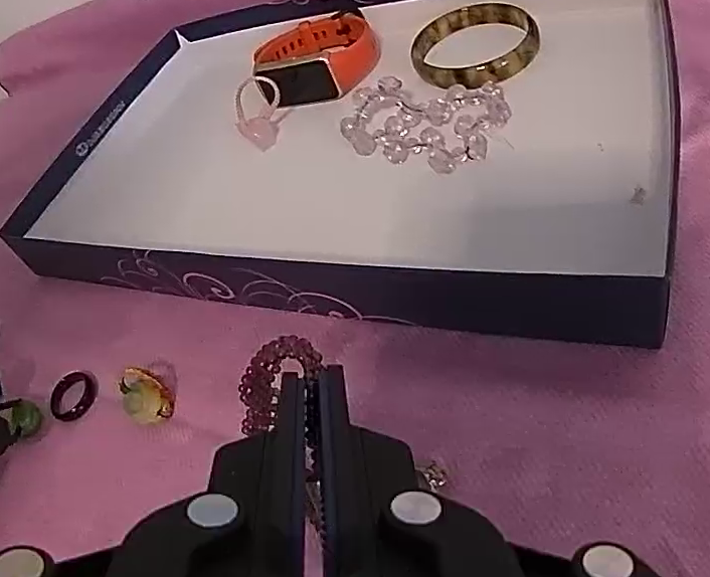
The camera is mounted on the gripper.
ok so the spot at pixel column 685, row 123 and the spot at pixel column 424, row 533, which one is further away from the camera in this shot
the spot at pixel column 685, row 123
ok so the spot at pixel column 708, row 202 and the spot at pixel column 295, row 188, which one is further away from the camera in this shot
the spot at pixel column 295, row 188
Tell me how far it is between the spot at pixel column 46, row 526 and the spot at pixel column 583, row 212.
21.6 centimeters
